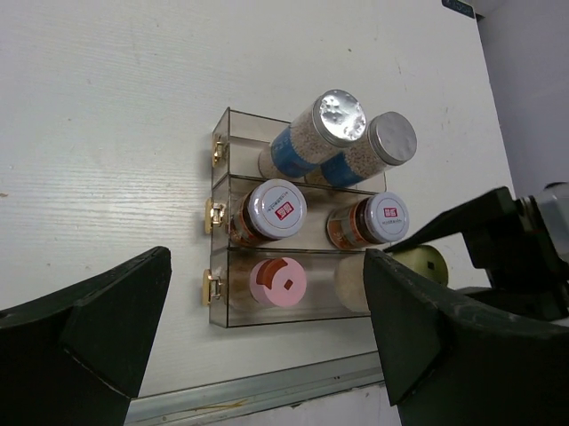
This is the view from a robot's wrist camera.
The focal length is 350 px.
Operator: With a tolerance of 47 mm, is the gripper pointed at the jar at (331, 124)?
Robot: no
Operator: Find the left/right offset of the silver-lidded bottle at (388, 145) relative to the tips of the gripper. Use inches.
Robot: About 4.7 in to the right, I think.
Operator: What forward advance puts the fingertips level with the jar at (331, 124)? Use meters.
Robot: 0.199 m or so.
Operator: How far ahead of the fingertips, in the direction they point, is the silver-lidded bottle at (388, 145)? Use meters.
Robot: The silver-lidded bottle at (388, 145) is 0.206 m ahead.
